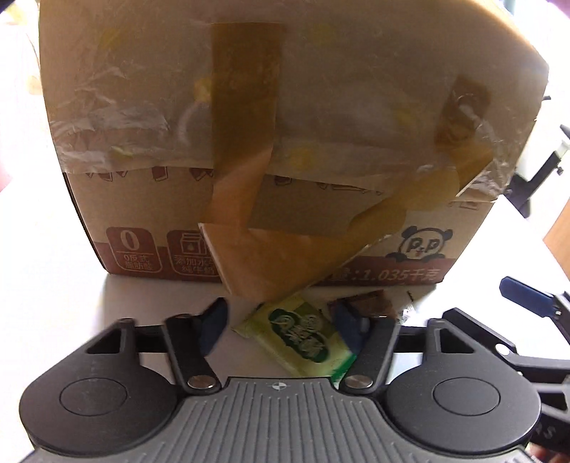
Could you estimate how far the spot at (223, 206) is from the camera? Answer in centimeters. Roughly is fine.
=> Roughly 13 centimeters from the viewpoint.
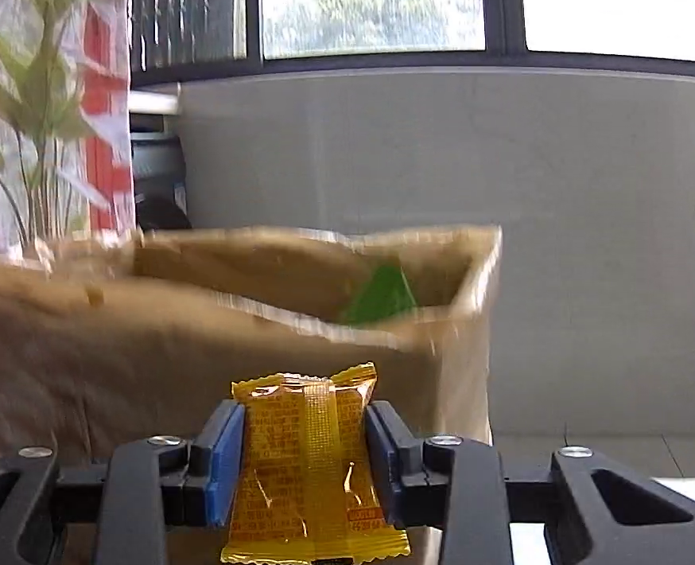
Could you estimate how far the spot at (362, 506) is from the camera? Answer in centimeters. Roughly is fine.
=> Roughly 12 centimeters from the viewpoint.
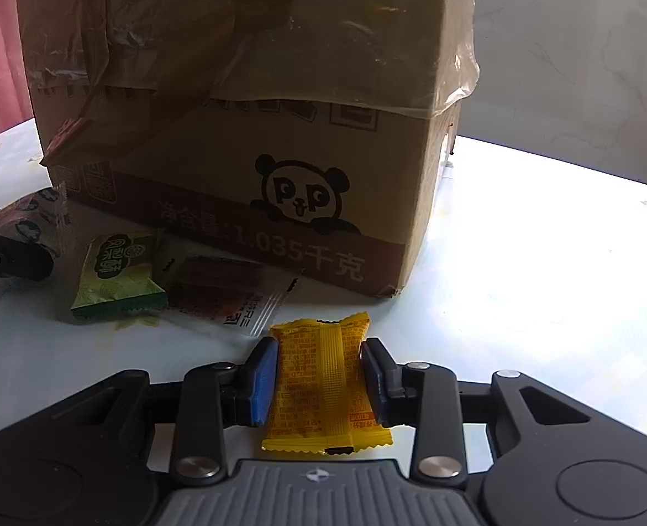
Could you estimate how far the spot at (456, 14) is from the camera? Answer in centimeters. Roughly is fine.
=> Roughly 14 centimeters from the viewpoint.
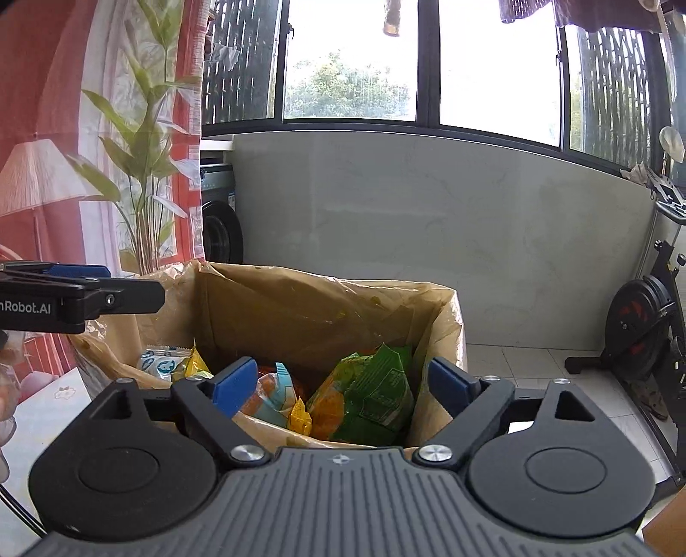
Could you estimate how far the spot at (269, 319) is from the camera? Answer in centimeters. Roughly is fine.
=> Roughly 35 centimeters from the viewpoint.
